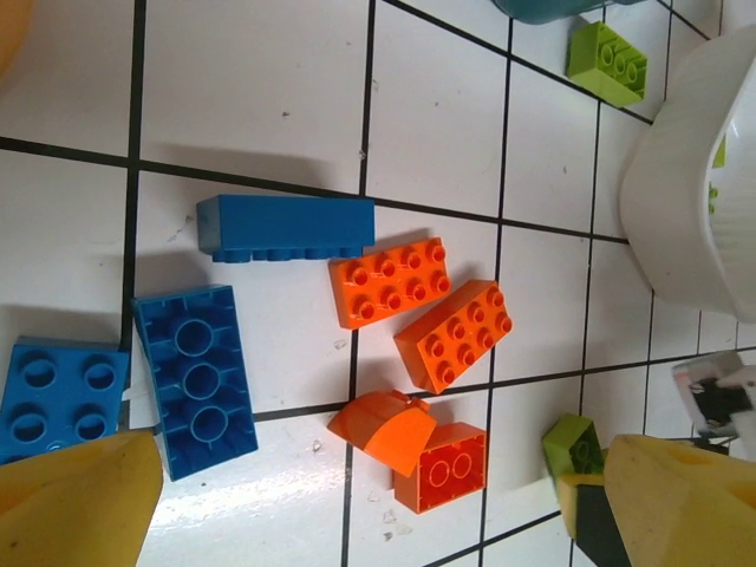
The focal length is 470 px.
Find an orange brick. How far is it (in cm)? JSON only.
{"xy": [384, 284], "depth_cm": 22.4}
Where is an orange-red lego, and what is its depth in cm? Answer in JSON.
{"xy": [450, 471], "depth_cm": 23.9}
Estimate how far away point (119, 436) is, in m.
0.086
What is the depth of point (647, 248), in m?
0.351
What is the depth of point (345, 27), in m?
0.216
